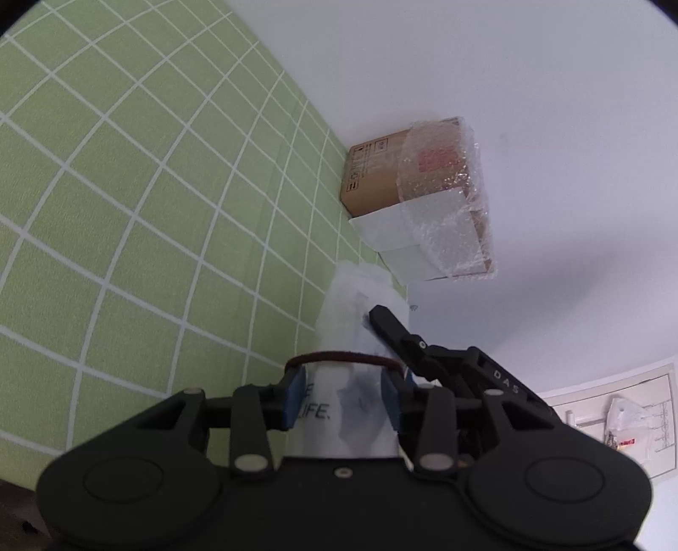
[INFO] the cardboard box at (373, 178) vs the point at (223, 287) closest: point at (223, 287)
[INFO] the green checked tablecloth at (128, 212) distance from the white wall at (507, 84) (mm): 408
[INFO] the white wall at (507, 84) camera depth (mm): 286
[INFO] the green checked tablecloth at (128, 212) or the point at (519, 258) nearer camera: green checked tablecloth at (128, 212)
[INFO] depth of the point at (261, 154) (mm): 249
